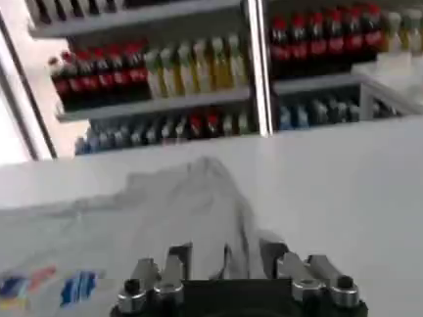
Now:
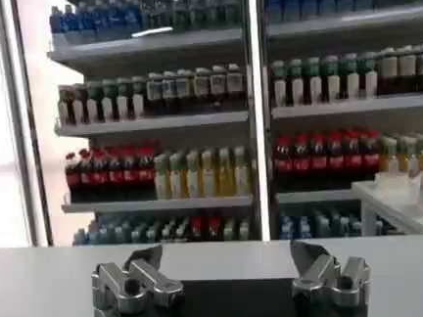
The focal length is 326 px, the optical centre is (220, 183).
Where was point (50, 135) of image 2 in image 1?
[25, 38]
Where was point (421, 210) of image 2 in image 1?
out of view
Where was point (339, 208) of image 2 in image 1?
[337, 95]
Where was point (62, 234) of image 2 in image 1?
[61, 142]
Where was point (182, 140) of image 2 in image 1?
[171, 32]
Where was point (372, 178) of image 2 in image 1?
[374, 59]
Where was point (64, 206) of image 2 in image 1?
[58, 117]
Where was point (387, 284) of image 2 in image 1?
[392, 163]
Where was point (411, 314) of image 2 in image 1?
[414, 187]
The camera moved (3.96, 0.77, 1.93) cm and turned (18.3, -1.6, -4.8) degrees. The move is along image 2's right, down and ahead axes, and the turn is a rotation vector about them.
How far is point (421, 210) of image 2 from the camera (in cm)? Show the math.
Match in image 1: out of view, so can't triangulate
Depth ≈ 77.3 cm
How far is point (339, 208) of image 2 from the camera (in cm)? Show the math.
Match in image 1: (337, 95)
Lens distortion: small
With the camera's turn undone = (337, 95) rotated by (-18.3, 1.6, 4.8) degrees = (346, 211)
Shift in x = 346 - 339 = 7 px, too small to triangulate
Depth ≈ 150.3 cm
